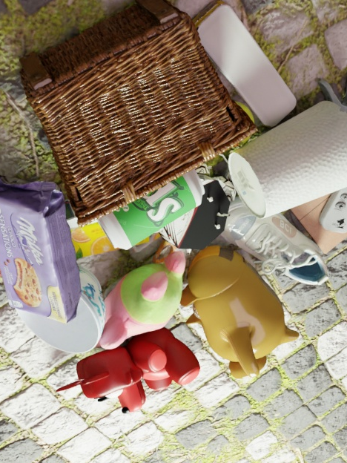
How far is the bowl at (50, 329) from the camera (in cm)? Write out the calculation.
Endpoints: (26, 325), (98, 280)
Physical size: about 12.3 cm
Apparent size = sqrt((98 - 26)^2 + (325 - 280)^2) = 85 px
Focal length: about 680 px
Distance from the camera = focal length * physical size / apparent size = 680 * 12.3 / 85 = 98.4 cm
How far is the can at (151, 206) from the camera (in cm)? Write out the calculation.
Endpoints: (107, 236), (203, 186)
Physical size: about 14.4 cm
Apparent size = sqrt((203 - 107)^2 + (236 - 186)^2) = 108 px
Distance from the camera = focal length * physical size / apparent size = 680 * 14.4 / 108 = 90.7 cm
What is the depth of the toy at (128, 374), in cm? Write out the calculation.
Endpoints: (57, 391), (178, 340)
Physical size: about 21.2 cm
Apparent size = sqrt((178 - 57)^2 + (391 - 340)^2) = 131 px
Distance from the camera = focal length * physical size / apparent size = 680 * 21.2 / 131 = 110.0 cm
